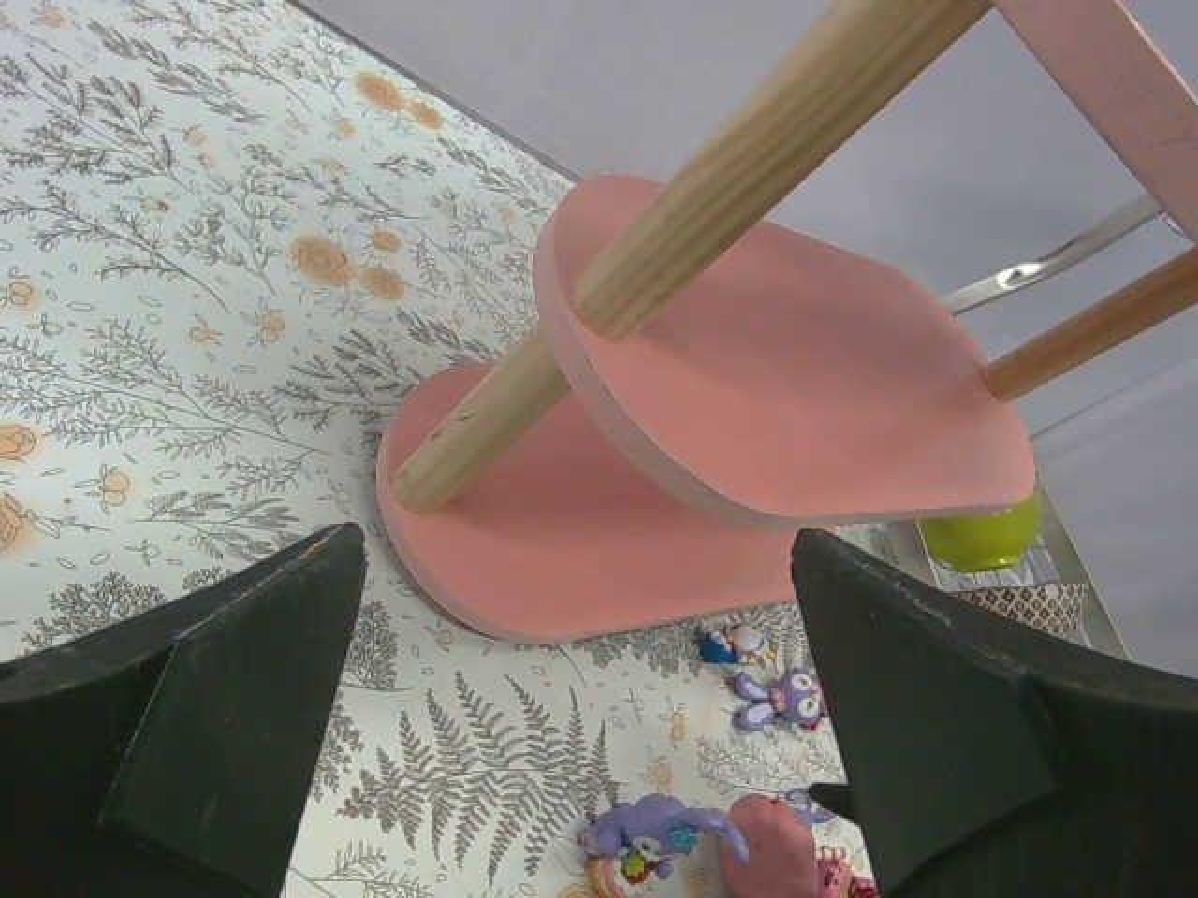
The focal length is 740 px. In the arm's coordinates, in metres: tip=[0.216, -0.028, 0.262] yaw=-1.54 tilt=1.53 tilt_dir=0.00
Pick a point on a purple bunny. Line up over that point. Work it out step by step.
Purple bunny: pixel (656, 827)
Spot straight below the gripper: (242, 777)
Offset right in the image: about 0.184 m
Offset up in the image: about -0.008 m
Image right, in the arm's axes = (cos(yaw), sin(yaw)) = (cos(-1.54), sin(-1.54)) = (0.031, -1.000)
Image up, in the arm's axes = (-sin(yaw), cos(yaw)) = (1.000, 0.031)
Move = offset right * image right + offset up * image up = 0.184 * (0.031, -1.000) + (-0.008) * (1.000, 0.031) = (-0.002, -0.184) m
New position = tip + move = (0.216, -0.028) + (-0.002, -0.184) = (0.214, -0.212) m
Length of the move = sqrt((-0.002)^2 + (-0.184)^2) = 0.184 m
Lined up already (within 0.02 m)? 0.184 >= 0.02, so no
